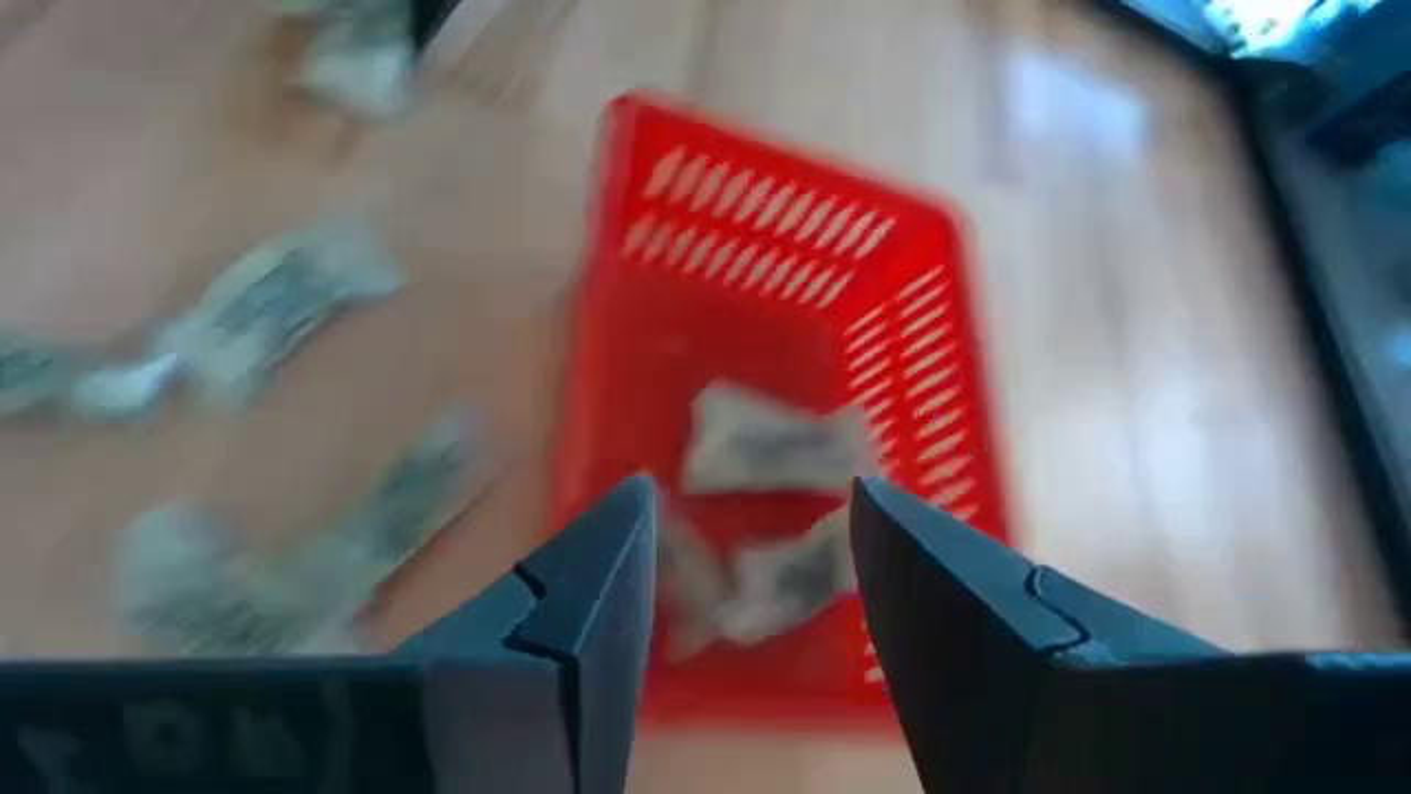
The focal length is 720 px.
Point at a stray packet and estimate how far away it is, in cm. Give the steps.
Pixel: (320, 267)
Endpoints: (185, 372), (373, 234)
Size in the image = √((373 - 185)² + (372 - 234)²) = 233 px
Real size ≈ 6.1 cm
Distance = focal length × real size / size in the image = 720 × 6.1 / 233 = 18.8 cm
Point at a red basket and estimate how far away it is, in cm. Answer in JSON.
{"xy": [777, 274], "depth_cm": 23.4}
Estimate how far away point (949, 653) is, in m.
0.077
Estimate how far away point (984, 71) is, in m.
0.374
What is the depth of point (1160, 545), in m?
0.272
